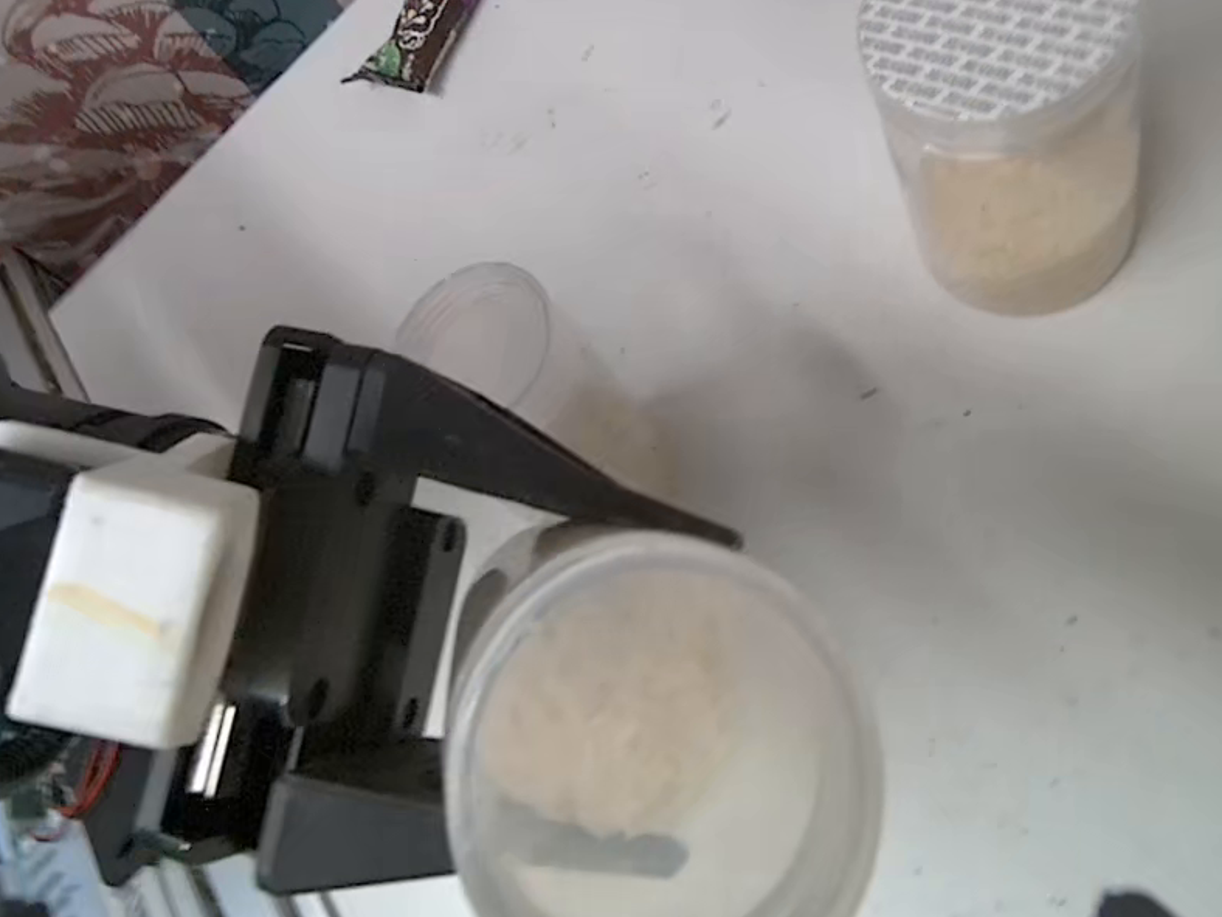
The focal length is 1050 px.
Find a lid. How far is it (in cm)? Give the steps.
Pixel: (664, 775)
Endpoints: (446, 767), (881, 805)
Size in pixels = sqrt((881 - 446)^2 + (805 - 767)^2) = 437 px
Actual size ≈ 5.4 cm
Depth = focal length * actual size / size in pixels = 1050 * 5.4 / 437 = 13.0 cm
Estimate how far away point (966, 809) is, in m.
0.343
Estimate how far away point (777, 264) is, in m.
0.461
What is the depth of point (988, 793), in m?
0.342
